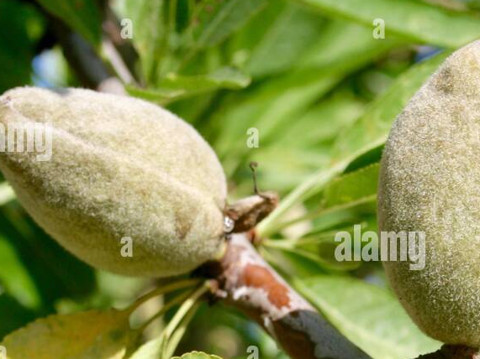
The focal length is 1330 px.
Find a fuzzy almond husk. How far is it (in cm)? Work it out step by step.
Pixel: (473, 204)
Endpoints: (464, 46), (479, 345)
Apparent size = sqrt((479 - 464)^2 + (345 - 46)^2) = 299 px
True size ≈ 3.8 cm
Distance from the camera = focal length * true size / apparent size = 1330 * 3.8 / 299 = 16.9 cm
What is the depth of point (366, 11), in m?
0.24
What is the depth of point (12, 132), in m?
0.18
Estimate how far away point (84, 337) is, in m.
0.20
